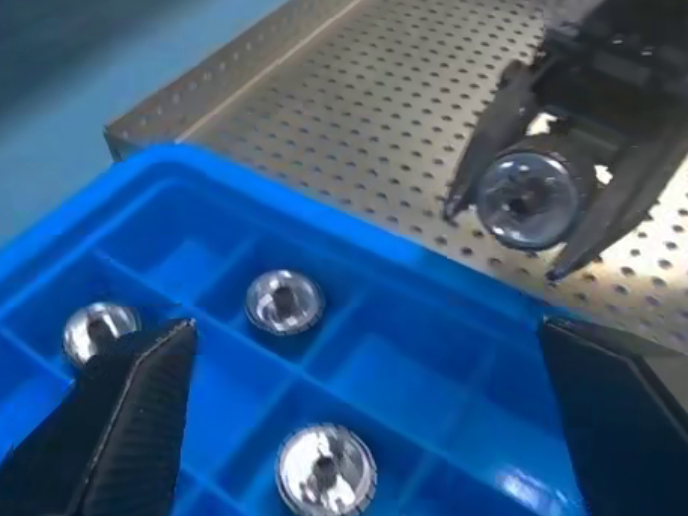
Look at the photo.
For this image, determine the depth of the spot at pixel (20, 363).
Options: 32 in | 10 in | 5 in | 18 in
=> 10 in
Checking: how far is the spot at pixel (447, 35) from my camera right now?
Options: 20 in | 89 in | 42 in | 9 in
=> 20 in
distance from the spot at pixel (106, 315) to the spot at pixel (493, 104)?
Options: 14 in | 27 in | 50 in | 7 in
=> 7 in
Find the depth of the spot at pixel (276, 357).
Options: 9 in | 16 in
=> 9 in
